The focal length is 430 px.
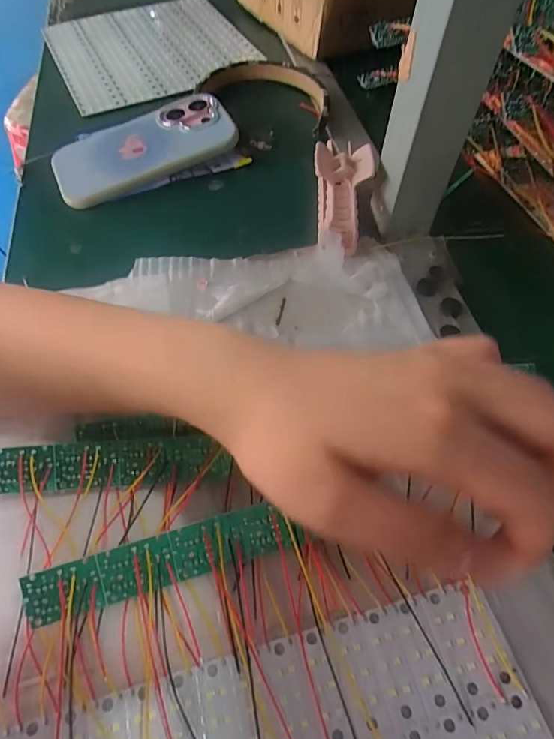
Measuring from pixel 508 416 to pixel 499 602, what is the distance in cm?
12.7

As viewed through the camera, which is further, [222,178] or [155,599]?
[222,178]

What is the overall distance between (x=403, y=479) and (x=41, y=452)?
197 mm

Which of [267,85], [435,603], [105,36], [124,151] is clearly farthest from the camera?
[105,36]

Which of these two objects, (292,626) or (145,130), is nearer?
(292,626)

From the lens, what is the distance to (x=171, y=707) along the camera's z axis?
0.19 m

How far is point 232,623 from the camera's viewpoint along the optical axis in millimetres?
210

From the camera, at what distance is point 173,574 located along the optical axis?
214 mm

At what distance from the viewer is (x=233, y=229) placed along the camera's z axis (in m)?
0.47

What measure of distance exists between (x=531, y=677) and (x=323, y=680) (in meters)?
0.10

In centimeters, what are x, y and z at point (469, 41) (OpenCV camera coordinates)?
(10.8, -18.4, 23.9)

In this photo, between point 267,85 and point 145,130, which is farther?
point 267,85

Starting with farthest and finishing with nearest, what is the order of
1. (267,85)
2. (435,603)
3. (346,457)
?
(267,85), (435,603), (346,457)

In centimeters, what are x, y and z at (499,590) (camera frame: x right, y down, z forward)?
(11.0, 10.9, 21.3)

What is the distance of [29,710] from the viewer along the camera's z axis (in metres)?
0.20

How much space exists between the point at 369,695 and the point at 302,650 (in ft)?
0.11

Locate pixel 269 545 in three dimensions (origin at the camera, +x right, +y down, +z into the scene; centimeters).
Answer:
(-0.4, 9.1, 22.1)

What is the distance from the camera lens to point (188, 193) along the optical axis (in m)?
0.41

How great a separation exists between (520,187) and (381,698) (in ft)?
1.32

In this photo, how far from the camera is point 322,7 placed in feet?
1.50

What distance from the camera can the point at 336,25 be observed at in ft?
1.58

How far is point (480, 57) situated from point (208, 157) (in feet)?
0.75

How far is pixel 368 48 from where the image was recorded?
1.636 feet
